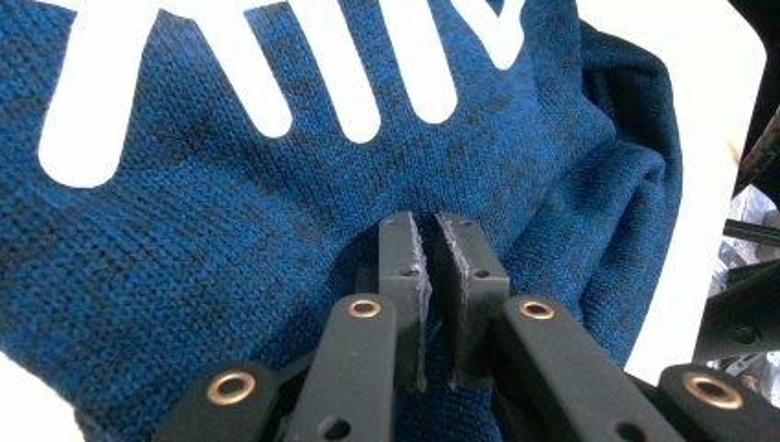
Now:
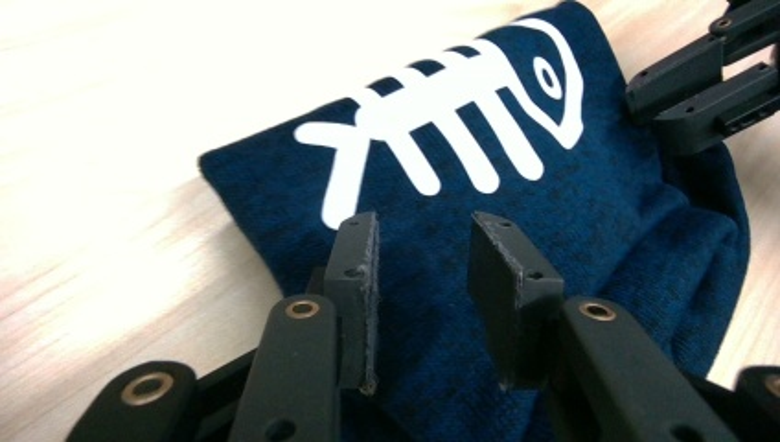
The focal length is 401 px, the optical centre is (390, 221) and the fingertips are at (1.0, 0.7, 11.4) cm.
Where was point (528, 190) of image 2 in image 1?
[421, 140]
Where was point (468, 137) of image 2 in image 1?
[346, 42]
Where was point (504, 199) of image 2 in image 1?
[383, 154]
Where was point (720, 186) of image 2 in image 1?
[654, 118]
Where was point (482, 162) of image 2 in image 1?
[363, 93]
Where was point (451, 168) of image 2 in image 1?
[311, 95]
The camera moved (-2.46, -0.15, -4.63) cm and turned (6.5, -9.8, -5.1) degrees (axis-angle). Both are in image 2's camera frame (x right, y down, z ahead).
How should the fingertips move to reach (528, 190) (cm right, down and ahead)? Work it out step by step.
In image 1: (421, 140)
Lens distortion: small
Without the rotation = (421, 140) rotated by (-6.5, 9.8, 5.1) degrees = (496, 191)
Disparity in x = 496 - 528 = -32 px
Pixels from centre = 496 - 390 = 106 px
Depth = (focal length * move right - pixels from centre * move ahead) / disparity = (401 * (-2.46) - 106 * (-4.63)) / (-32) = (-986.46 - (-490.78)) / (-32) = -495.68 / (-32) = 15.5 cm
Right of the camera = (x - centre x) * depth / focal length = (528 - 390) * 15.5 / 401 = 5.3 cm
Down from the camera = (y - centre y) * depth / focal length = (190 - 221) * 15.5 / 401 = -1.2 cm
From the fingertips = (right, down, depth) - fingertips = (5.3, -1.2, 15.5) - (1.0, 0.7, 11.4) = (4.3, -1.9, 4.1) cm
Between the fingers? no
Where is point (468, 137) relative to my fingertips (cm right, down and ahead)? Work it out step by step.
In image 1: (346, 42)
Lens distortion: small
Without the rotation = (346, 42) rotated by (-6.5, 9.8, 5.1) degrees = (429, 94)
Disparity in y = 94 - 137 = -43 px
Pixels from centre = 94 - 221 = -127 px
Depth = (focal length * move down - pixels from centre * move ahead) / disparity = (401 * (-0.15) - (-127) * (-4.63)) / (-43) = (-60.15 - 588.01) / (-43) = -648.16 / (-43) = 15.1 cm
Right of the camera = (x - centre x) * depth / focal length = (468 - 390) * 15.1 / 401 = 2.9 cm
Down from the camera = (y - centre y) * depth / focal length = (137 - 221) * 15.1 / 401 = -3.2 cm
From the fingertips = (right, down, depth) - fingertips = (2.9, -3.2, 15.1) - (1.0, 0.7, 11.4) = (1.9, -3.9, 3.7) cm
Between the fingers? no
